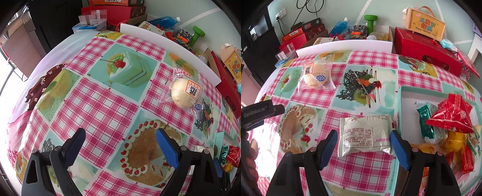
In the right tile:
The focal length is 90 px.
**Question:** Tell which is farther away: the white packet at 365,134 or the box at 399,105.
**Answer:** the box

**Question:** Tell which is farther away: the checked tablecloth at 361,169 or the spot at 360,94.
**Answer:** the spot at 360,94

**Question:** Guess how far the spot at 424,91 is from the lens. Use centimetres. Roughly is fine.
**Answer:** approximately 15 cm

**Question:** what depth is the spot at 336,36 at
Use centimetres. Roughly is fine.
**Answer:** approximately 39 cm

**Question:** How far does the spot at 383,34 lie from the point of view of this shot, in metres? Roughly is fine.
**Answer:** approximately 0.37 m

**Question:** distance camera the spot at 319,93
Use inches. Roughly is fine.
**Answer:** approximately 7 in

